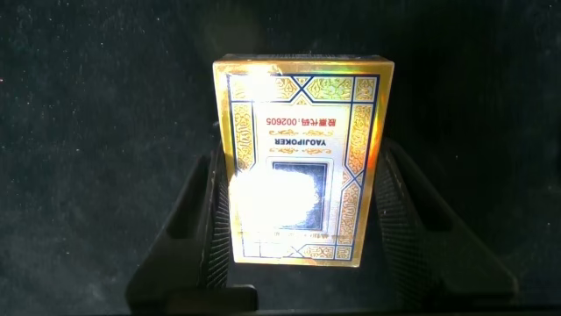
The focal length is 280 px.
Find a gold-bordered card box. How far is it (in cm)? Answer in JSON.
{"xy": [302, 102], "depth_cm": 9.4}
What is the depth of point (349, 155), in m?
0.103
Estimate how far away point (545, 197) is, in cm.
13.3
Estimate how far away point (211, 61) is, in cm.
11.1
